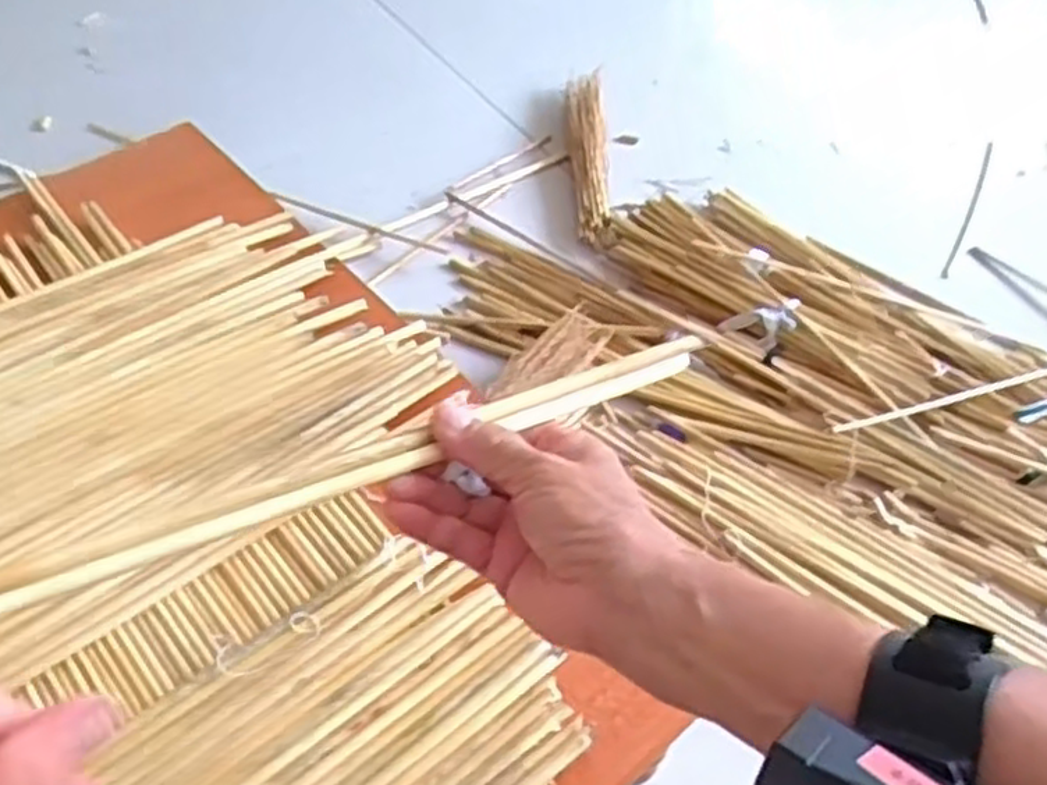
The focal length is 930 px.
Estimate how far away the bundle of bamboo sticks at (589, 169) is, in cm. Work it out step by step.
Edges: (578, 76), (599, 245)
Real span ≈ 21.3 cm
Apparent span = √((599 - 578)² + (245 - 76)²) = 170 px
Depth = focal length × real span / apparent span = 930 × 21.3 / 170 = 116.5 cm
